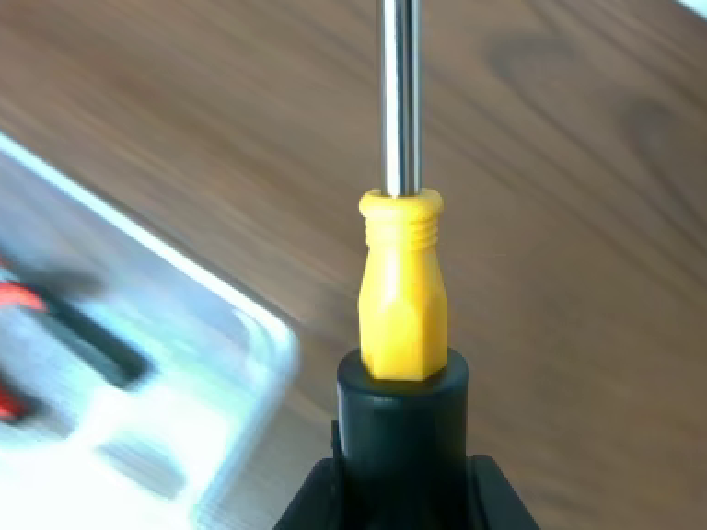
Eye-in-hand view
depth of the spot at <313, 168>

The camera is separated from the spot at <313, 168> by 37.4 cm.

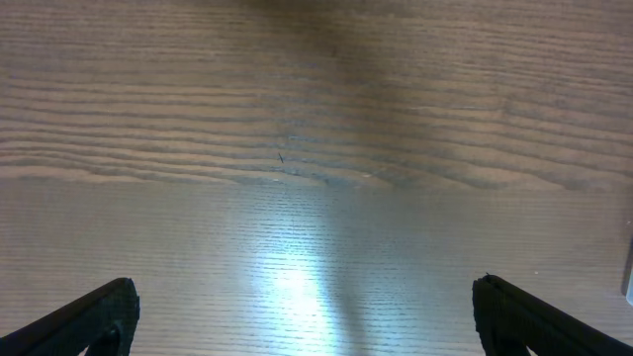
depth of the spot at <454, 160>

The camera is separated from the spot at <454, 160> by 28.8 cm.

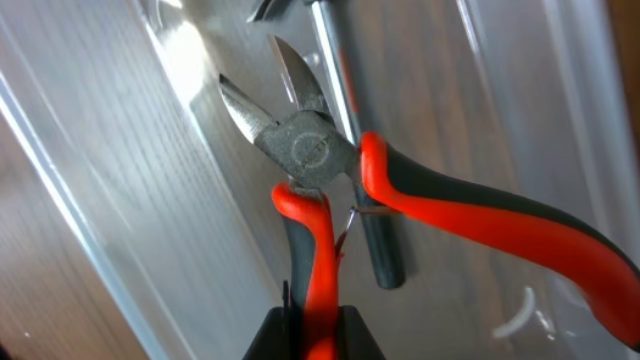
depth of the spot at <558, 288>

The camera is separated from the spot at <558, 288> by 23.2 cm.

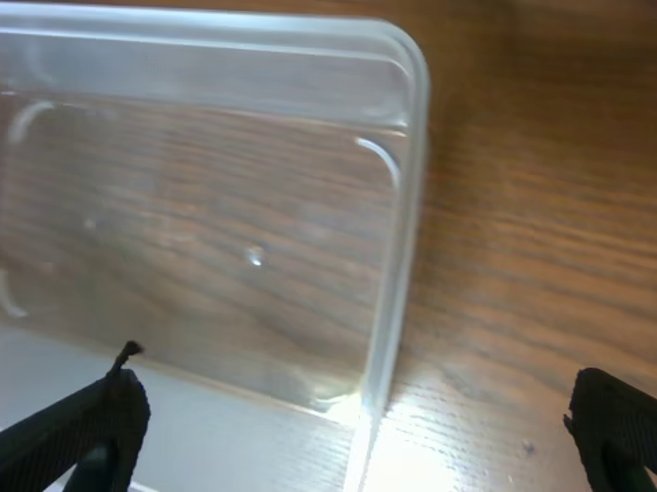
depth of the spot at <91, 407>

The camera is separated from the spot at <91, 407> by 8.1 cm.

